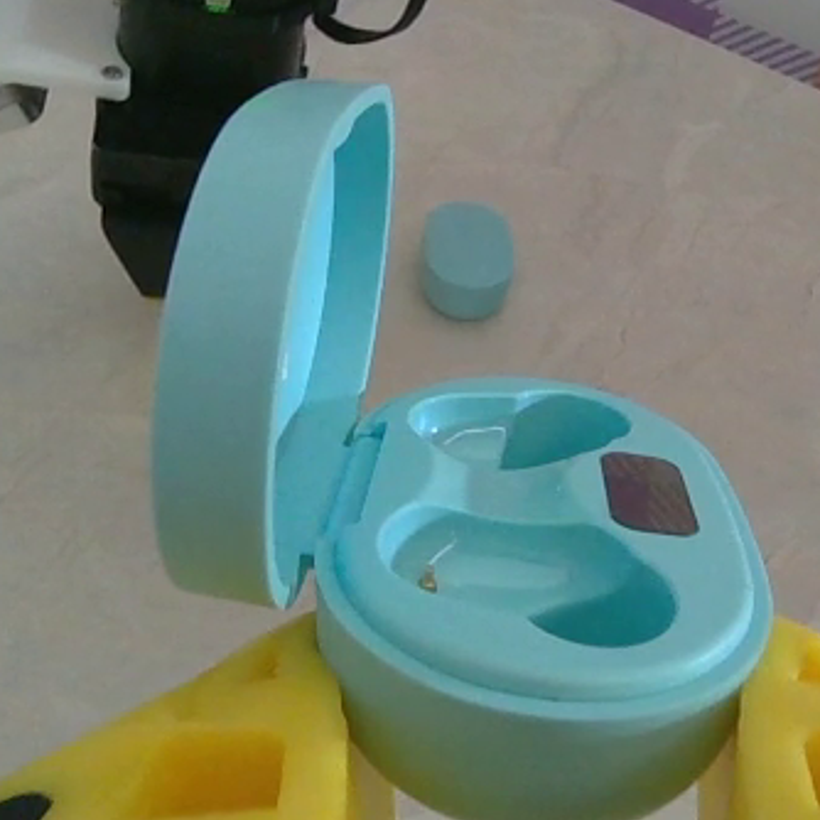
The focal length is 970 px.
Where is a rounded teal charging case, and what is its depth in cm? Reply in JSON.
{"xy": [543, 590], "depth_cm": 8.5}
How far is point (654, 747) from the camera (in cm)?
6.8
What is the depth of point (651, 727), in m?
0.067
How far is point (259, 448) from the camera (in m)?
0.071
